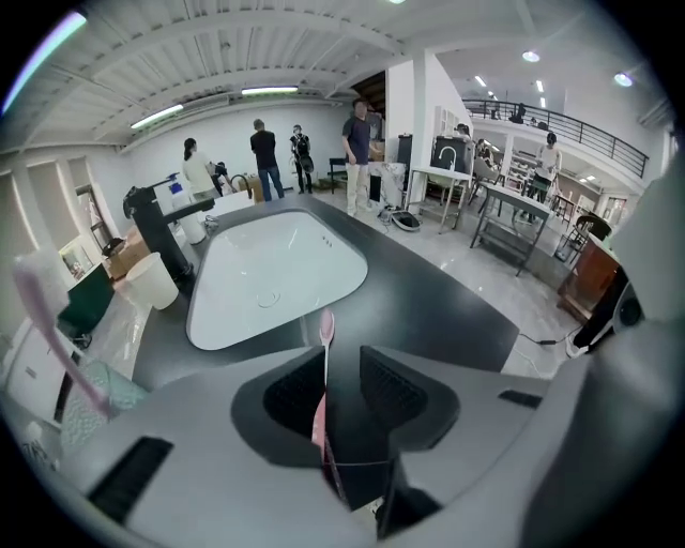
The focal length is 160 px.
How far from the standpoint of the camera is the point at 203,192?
1.810m

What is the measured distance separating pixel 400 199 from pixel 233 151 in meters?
4.118

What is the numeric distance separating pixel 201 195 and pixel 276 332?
2.862 metres

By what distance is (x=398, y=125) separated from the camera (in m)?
2.308

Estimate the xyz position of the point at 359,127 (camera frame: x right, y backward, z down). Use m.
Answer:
(0.214, -1.702, -1.856)

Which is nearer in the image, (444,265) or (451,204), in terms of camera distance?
(444,265)

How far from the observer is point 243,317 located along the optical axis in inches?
7.66

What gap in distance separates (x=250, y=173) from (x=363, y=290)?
484.4 cm

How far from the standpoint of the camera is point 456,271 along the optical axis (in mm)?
1373

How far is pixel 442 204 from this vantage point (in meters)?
2.045

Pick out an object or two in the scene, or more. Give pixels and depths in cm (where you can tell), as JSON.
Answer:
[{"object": "black sink counter", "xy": [439, 305], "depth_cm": 19.3}, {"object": "pink toothbrush", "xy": [326, 346]}]

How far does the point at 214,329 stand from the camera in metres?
0.173

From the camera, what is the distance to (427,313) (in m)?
0.186

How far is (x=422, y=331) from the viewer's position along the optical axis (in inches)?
6.60

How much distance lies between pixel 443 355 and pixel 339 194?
13.132 feet

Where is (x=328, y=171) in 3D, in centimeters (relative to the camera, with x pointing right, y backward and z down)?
(-46.3, -460.3, -307.4)

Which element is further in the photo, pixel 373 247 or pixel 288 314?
pixel 373 247
